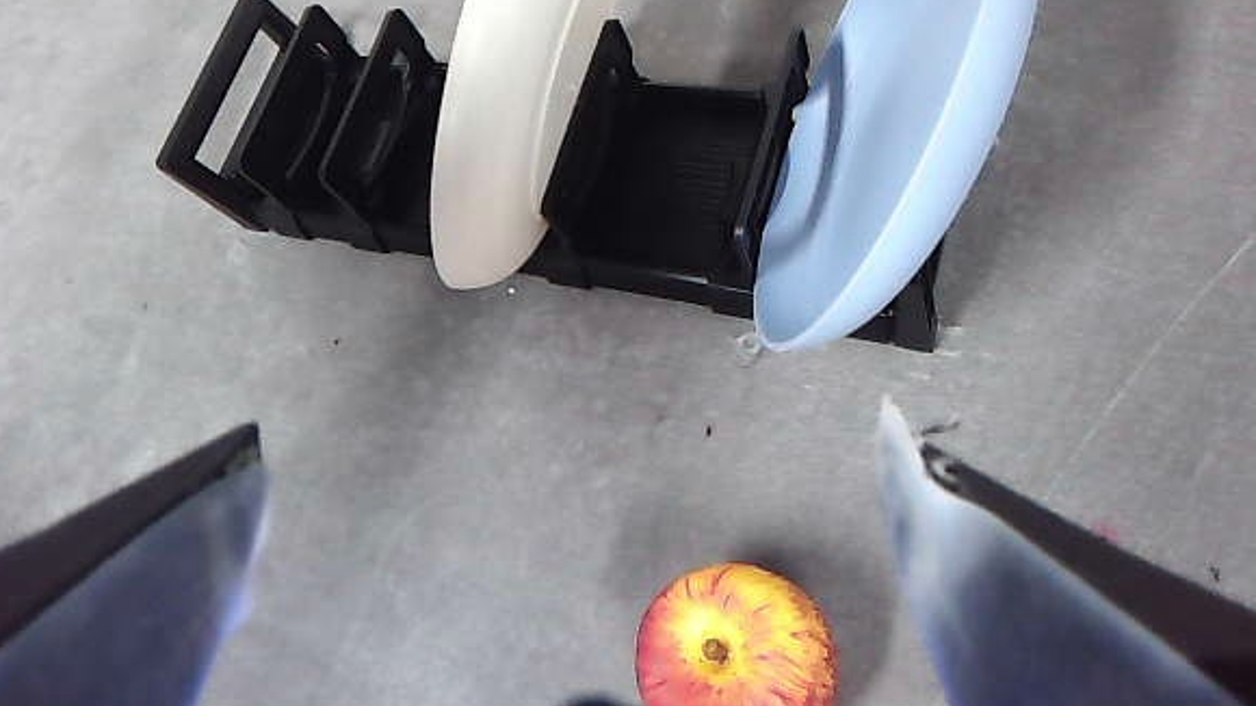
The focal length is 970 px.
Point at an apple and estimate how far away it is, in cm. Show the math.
Position in the image: (733, 644)
Edges: (637, 667), (836, 667)
Apparent size = 836 - 637 = 199 px
Physical size ≈ 7.1 cm
Depth = focal length · physical size / apparent size = 970 · 7.1 / 199 = 34.6 cm
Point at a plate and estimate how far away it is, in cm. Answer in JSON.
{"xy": [897, 124], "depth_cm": 40.1}
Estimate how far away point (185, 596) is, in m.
0.106
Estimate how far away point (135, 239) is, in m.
0.626
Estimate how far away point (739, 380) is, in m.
0.449
